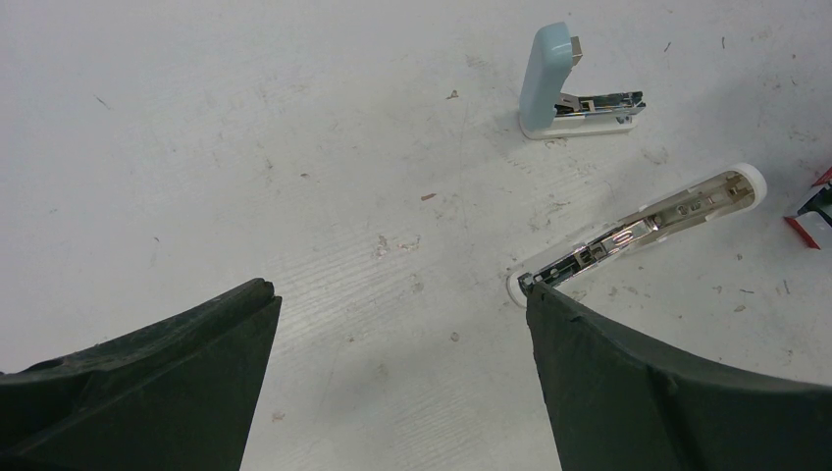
Relative to where the hand is now, is the stapler located at <545, 108> left or right? right
fingertips to the stapler located at <545, 108>, forward component along the gripper's pointing direction only, in centimeters? Number only. 18.4
